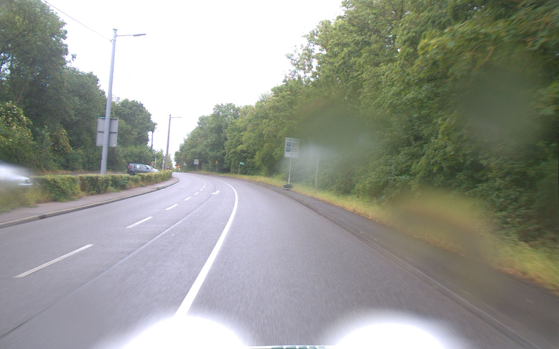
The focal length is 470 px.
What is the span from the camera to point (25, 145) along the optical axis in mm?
43049

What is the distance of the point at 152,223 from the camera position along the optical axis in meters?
13.5

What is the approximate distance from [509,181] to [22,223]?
44.4 feet

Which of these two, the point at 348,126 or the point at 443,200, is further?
the point at 348,126

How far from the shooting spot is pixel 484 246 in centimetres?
830

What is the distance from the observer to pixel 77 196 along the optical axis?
2140cm

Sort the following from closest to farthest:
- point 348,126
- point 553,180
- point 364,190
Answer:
point 553,180 < point 364,190 < point 348,126

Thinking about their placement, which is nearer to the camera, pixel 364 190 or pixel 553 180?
pixel 553 180

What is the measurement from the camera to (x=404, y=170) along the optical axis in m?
19.8

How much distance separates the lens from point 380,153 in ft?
71.9

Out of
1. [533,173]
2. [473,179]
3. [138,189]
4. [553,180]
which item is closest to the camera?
[553,180]

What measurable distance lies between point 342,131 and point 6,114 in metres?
34.2

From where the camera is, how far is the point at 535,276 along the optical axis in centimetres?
666

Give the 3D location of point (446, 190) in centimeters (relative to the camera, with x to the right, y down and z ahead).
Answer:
(585, 65, 1692)

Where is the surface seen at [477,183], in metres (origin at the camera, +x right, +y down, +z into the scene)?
(6.27, 0.36, 15.23)

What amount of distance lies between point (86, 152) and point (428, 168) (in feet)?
212

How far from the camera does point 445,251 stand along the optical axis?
8.90 m

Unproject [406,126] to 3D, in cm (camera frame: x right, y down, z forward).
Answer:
(514, -183, 1977)

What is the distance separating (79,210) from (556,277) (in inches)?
625

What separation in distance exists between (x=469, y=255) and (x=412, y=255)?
1.05 metres

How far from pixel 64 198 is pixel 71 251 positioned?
11689 mm

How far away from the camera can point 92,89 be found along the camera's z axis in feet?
232

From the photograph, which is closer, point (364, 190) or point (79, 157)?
point (364, 190)
